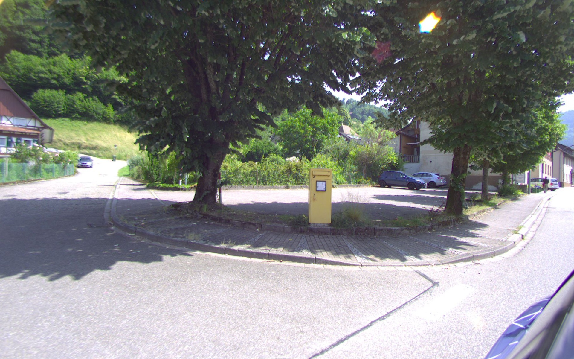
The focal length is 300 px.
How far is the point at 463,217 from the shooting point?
898 centimetres

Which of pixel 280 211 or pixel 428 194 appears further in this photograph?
pixel 428 194

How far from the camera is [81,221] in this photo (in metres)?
7.20

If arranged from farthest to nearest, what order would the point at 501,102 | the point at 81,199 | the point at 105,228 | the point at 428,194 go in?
the point at 428,194
the point at 81,199
the point at 501,102
the point at 105,228

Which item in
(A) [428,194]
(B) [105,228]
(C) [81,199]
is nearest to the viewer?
(B) [105,228]

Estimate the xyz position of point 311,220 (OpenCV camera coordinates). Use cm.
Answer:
(63, 96, 667)

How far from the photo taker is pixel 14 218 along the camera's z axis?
7.35 meters

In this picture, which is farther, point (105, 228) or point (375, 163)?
point (375, 163)

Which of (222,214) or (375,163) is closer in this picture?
(222,214)

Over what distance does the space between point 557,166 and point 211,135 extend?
7249 cm

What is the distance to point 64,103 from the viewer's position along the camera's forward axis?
222 ft

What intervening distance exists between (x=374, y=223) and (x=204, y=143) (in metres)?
4.71

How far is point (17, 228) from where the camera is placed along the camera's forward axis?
6.34 m

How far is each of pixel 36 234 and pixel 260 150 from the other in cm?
3618

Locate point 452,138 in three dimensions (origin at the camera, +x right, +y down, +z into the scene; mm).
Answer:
(4884, -1038, 8547)

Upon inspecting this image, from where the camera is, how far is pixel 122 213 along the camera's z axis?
27.5 feet

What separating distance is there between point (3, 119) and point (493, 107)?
154ft

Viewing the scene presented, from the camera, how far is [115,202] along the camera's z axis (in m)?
10.4

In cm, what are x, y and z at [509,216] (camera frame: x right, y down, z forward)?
(809, 139, 1062)

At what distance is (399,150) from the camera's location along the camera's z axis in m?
33.7

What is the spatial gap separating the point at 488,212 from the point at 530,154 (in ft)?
42.3

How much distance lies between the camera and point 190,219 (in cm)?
739

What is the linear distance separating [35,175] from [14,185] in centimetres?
453
